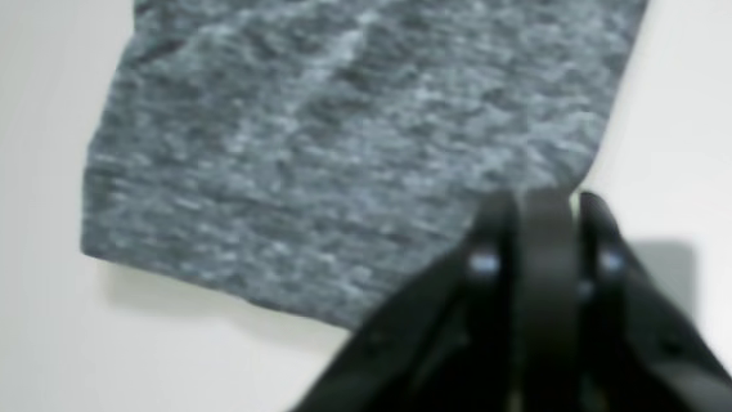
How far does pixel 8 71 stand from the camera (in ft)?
0.634

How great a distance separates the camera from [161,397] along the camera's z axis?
168mm

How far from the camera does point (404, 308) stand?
9.4 cm

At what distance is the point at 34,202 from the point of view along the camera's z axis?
0.187m

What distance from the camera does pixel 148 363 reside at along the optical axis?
17.0cm

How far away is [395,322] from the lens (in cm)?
9.2

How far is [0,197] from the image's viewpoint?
0.192 metres

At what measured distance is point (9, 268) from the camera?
18.9cm

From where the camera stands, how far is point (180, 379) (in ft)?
0.544
